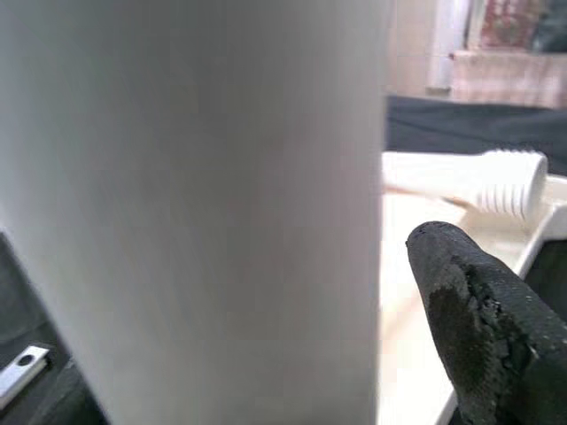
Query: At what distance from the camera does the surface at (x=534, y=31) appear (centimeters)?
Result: approx. 111.1 centimeters
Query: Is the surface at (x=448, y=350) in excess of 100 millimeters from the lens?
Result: no
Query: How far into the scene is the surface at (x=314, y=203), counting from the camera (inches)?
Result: approx. 1.9 inches
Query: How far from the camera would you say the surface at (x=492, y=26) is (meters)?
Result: approx. 1.185 meters
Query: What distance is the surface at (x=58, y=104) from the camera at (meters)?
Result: approx. 0.042 meters
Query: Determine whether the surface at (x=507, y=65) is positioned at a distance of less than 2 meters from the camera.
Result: yes
